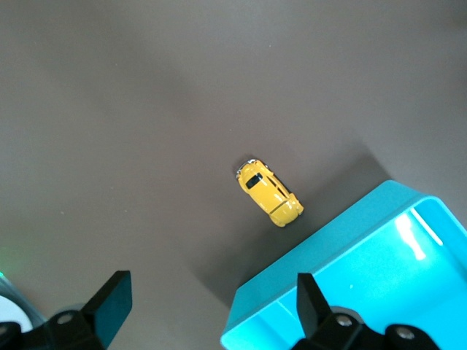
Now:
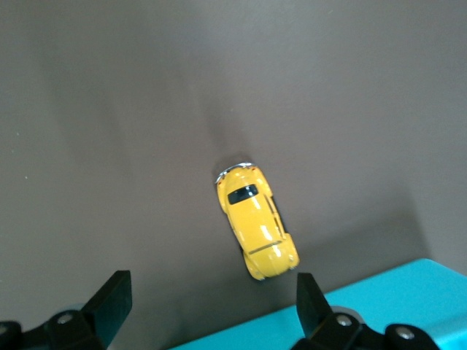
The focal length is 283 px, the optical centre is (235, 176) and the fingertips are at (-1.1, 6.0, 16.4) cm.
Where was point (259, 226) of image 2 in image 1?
[272, 195]
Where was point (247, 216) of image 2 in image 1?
[261, 192]
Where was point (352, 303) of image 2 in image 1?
[347, 221]
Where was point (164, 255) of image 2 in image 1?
[220, 232]
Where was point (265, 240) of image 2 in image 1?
[278, 202]
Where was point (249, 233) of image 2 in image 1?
[266, 202]
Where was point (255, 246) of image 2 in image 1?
[273, 208]
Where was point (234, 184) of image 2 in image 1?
[247, 175]
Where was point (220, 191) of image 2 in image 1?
[240, 182]
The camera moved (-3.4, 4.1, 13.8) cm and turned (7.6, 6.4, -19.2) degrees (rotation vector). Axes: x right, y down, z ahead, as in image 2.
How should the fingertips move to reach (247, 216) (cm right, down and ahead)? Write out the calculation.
Same point in image 1: (261, 192)
Lens distortion: small
Corrected for the turn = (261, 192) rotated by (-7.6, -6.4, 19.2) degrees = (217, 232)
Shift in x = 217 - 247 = -30 px
Pixels from centre = 217 - 235 = -18 px
Depth = (focal length · move right - pixels from centre · move ahead) / shift = (283 · (-3.4) - (-18) · 13.8) / (-30) = (-962.2 - (-248.4)) / (-30) = -713.8 / (-30) = 23.8 cm
Right of the camera = (x - centre x) · depth / focal length = (247 - 235) · 23.8 / 283 = 1.0 cm
Down from the camera = (y - centre y) · depth / focal length = (216 - 176) · 23.8 / 283 = 3.4 cm
Offset = (right, down, depth) - fingertips = (1.0, 3.4, 23.8) - (-1.1, 6.0, 16.4) = (2.1, -2.6, 7.4) cm
Would the fingertips close on that exact spot? no
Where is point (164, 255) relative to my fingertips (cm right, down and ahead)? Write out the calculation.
Same point in image 1: (220, 232)
Lens distortion: small
Corrected for the turn = (220, 232) rotated by (-7.6, -6.4, 19.2) degrees = (162, 259)
Shift in y = 259 - 255 = 4 px, too small to triangulate
Depth ≈ 27.6 cm
Right of the camera = (x - centre x) · depth / focal length = (164 - 235) · 27.6 / 283 = -6.9 cm
Down from the camera = (y - centre y) · depth / focal length = (255 - 176) · 27.6 / 283 = 7.7 cm
Offset = (right, down, depth) - fingertips = (-6.9, 7.7, 27.6) - (-1.1, 6.0, 16.4) = (-5.8, 1.7, 11.2) cm
Would the fingertips close on that exact spot? no
